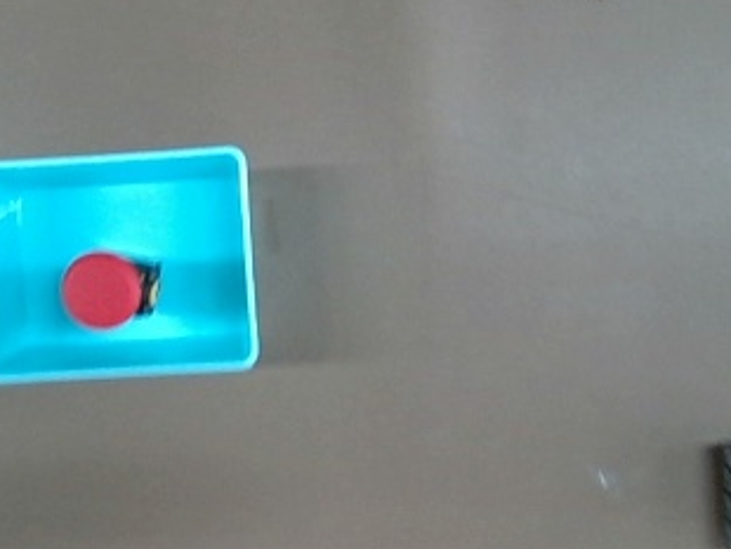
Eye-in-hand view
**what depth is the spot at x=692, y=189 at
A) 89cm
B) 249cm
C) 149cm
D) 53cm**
D)

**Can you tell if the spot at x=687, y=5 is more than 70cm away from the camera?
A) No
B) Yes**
A)

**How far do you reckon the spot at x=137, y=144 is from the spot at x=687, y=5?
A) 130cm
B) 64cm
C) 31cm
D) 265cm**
C)

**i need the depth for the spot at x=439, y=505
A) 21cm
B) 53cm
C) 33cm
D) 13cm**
B)

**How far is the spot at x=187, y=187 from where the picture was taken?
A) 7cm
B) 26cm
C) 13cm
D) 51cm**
D)

